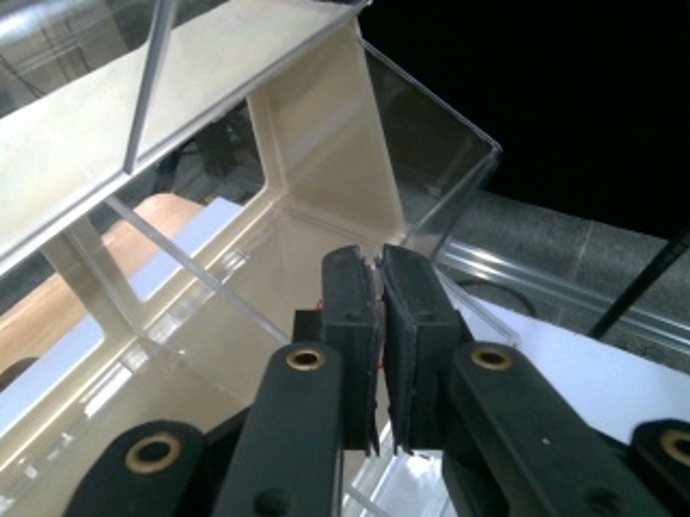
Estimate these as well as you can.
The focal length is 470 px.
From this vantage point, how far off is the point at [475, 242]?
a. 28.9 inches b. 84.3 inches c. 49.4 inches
c

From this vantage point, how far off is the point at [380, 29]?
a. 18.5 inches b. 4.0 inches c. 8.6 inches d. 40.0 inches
d

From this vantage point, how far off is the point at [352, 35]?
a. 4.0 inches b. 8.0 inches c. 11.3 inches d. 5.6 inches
b

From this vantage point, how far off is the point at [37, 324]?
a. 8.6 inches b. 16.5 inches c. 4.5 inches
b

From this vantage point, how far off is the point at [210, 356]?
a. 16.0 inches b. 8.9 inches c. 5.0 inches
b

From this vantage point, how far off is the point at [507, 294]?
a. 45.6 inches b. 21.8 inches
a

